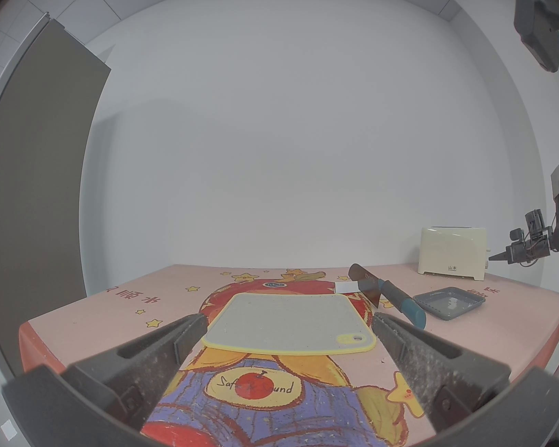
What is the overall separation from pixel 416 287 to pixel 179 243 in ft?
2.697

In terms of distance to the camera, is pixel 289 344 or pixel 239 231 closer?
pixel 289 344

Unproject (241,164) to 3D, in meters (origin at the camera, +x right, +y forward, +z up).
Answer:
(-0.147, 0.665, 0.226)

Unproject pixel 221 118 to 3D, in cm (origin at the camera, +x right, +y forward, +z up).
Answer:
(-24.2, 66.9, 44.2)

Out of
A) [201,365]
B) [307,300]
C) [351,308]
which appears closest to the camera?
[201,365]

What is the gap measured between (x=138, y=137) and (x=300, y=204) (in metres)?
0.838

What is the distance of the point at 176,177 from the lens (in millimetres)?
671

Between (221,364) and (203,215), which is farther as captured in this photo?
(203,215)

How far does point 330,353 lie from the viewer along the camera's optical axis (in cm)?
19.4

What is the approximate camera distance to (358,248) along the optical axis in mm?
650

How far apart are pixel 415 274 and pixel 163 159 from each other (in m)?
1.071

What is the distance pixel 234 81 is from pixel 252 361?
964 millimetres

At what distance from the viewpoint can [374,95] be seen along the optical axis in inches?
25.62

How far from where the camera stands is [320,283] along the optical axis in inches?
18.99

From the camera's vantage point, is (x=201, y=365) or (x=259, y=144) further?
(x=259, y=144)

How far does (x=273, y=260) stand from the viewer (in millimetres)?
657

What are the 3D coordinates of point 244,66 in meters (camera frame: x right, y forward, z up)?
(-0.167, 0.669, 0.739)

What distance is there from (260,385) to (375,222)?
666mm

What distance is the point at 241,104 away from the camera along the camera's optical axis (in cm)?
66.7

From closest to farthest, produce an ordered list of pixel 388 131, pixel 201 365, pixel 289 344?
pixel 201 365, pixel 289 344, pixel 388 131

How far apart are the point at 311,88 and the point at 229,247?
755mm

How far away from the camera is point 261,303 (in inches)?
13.92

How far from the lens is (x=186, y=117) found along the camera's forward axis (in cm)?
67.4
